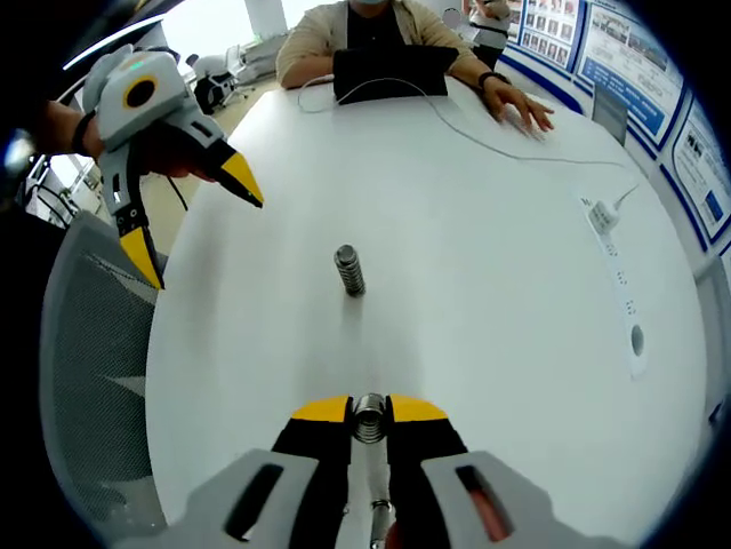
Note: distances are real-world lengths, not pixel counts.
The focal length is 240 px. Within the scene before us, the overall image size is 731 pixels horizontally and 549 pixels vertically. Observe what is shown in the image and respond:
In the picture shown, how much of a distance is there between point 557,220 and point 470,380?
0.225m

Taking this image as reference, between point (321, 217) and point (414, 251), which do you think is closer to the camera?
point (414, 251)

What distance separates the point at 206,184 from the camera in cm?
28.6

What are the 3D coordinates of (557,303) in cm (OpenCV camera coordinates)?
(18.3, 2.0, 18.1)

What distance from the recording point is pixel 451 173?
0.256 meters

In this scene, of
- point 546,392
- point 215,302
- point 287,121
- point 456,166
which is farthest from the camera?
point 287,121

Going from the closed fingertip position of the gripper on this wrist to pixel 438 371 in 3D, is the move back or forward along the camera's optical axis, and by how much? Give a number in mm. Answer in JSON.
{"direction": "forward", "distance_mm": 43}

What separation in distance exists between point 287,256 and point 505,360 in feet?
0.703

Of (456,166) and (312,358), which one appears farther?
(456,166)

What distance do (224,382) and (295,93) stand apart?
0.594 metres

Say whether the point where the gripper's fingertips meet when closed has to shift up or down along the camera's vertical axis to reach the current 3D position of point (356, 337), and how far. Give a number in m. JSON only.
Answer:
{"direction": "up", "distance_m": 0.020}

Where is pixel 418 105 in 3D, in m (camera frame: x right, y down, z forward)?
(0.088, -0.321, 0.342)

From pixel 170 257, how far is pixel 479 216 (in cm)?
37.4

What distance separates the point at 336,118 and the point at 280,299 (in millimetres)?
318

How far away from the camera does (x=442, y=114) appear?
1.064 feet

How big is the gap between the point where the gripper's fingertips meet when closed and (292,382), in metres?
0.079

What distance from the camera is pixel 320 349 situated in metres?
0.180

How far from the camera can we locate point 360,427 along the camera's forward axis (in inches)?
3.55

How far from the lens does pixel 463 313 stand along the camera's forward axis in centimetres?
18.6

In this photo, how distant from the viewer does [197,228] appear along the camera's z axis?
247 mm

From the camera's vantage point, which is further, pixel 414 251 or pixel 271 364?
pixel 414 251

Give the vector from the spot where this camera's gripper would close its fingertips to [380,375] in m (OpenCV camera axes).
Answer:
(0.004, 0.007, 0.044)

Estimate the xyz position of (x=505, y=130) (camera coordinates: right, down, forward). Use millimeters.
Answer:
(234, -264, 306)

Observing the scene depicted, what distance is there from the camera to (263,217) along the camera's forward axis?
0.242 meters

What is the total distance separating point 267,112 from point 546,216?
0.532 meters

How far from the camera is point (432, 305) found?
0.624 feet

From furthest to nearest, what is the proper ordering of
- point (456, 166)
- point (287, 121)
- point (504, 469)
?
point (287, 121) → point (456, 166) → point (504, 469)
